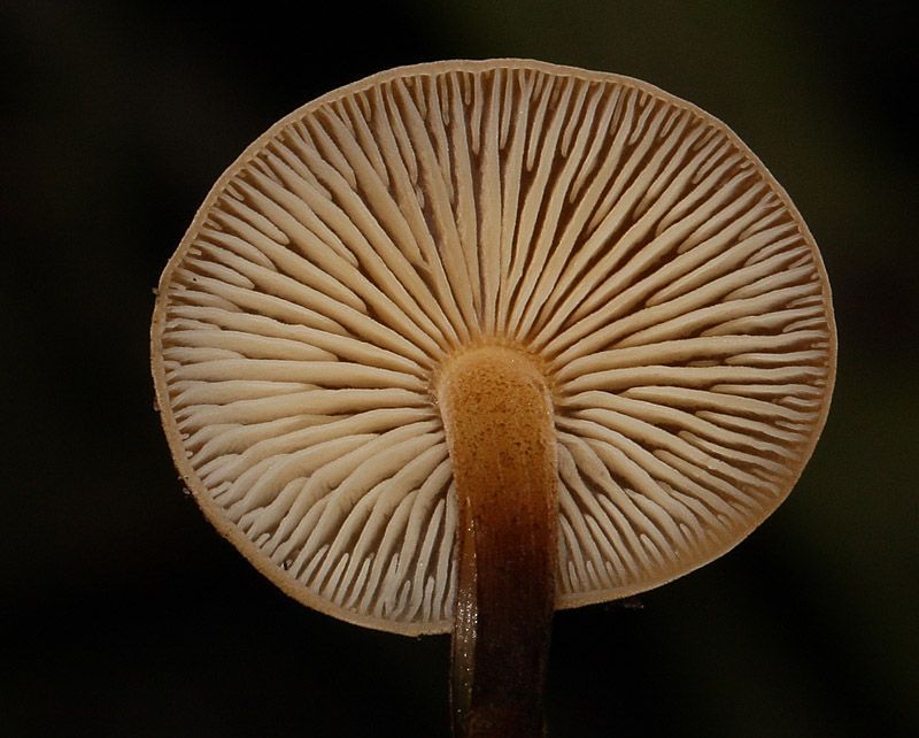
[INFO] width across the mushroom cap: 31 mm
